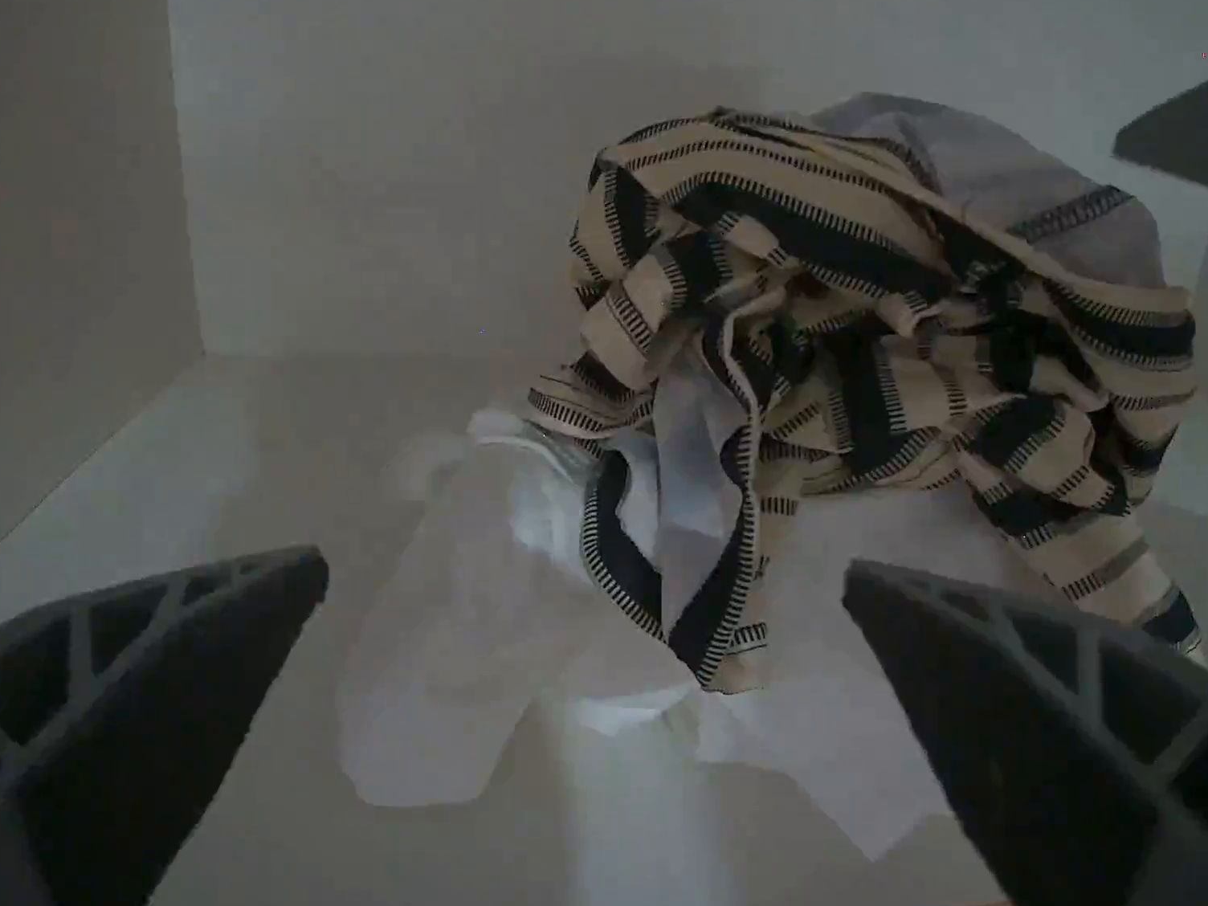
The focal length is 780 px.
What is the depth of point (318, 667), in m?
0.34
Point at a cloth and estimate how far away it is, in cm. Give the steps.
Location: (788, 295)
Edge pixels: (528, 401), (1190, 397)
Size in pixels = √((1190 − 528)² + (401 − 397)²) = 662 px
True size ≈ 21.8 cm
Distance = focal length × true size / size in pixels = 780 × 21.8 / 662 = 25.7 cm
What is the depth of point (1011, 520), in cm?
23.2
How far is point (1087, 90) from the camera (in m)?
0.65
